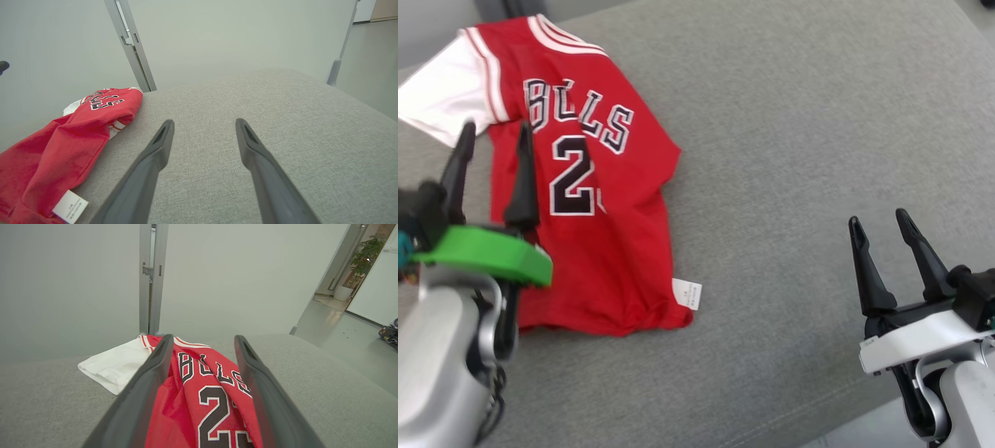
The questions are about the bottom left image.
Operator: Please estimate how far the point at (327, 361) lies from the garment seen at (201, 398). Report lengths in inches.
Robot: 17.6 inches
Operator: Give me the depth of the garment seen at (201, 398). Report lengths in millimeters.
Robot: 189 millimeters
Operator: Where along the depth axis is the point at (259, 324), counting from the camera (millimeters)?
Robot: 880 millimeters
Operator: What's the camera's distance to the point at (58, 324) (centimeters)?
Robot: 46.6 centimeters
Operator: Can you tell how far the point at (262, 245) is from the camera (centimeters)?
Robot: 62.8 centimeters
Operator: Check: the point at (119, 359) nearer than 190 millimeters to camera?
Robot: no
